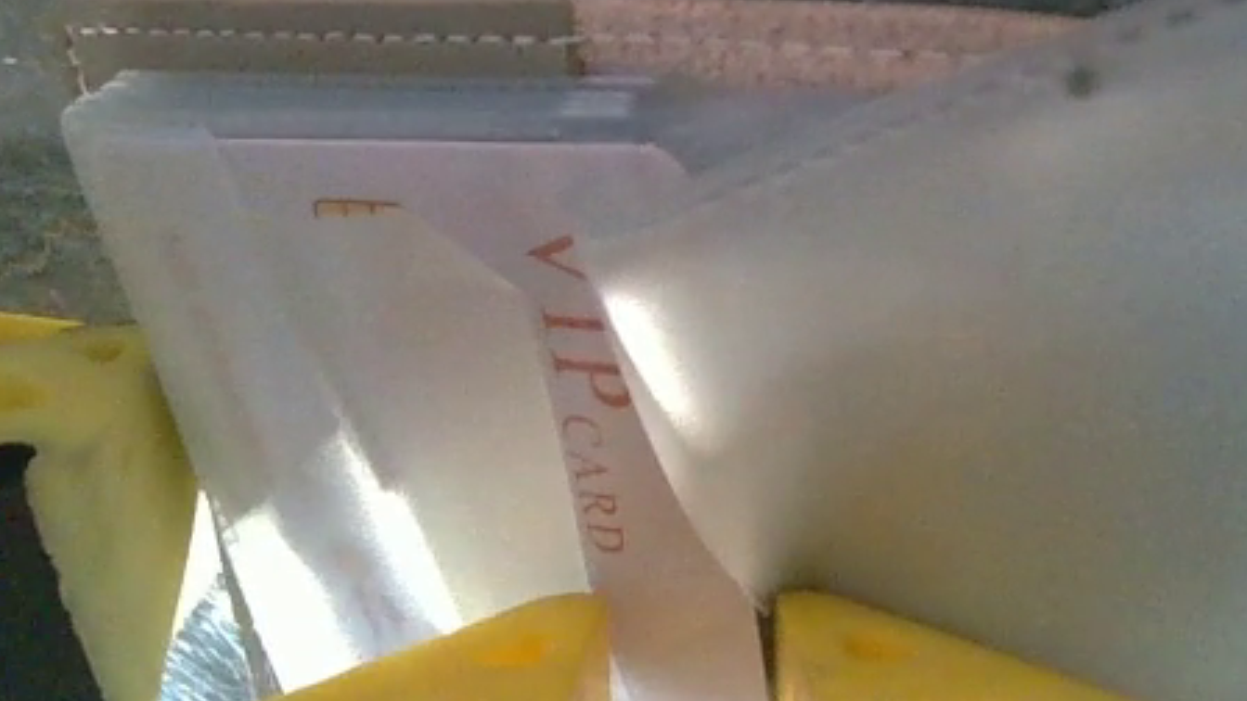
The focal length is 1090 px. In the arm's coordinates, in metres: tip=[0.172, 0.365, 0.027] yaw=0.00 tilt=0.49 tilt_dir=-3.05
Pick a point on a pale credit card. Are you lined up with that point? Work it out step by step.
Pale credit card: pixel (577, 379)
Going straight down, the gripper lands at: (703, 617)
Offset right in the picture: about -0.011 m
Offset up in the picture: about 0.023 m
Picture right, in the arm's axes = (cos(yaw), sin(yaw)) = (cos(0.00), sin(0.00)) = (1.000, 0.000)
Picture up, in the arm's axes = (-sin(yaw), cos(yaw)) = (0.000, 1.000)
Move = offset right * picture right + offset up * picture up = -0.011 * (1.000, 0.000) + 0.023 * (0.000, 1.000) = (-0.011, 0.023) m
New position = tip + move = (0.172, 0.365) + (-0.011, 0.023) = (0.161, 0.388) m
Length of the move = sqrt((-0.011)^2 + 0.023^2) = 0.025 m
Lined up (within 0.02 m)? 0.025 >= 0.02, so no
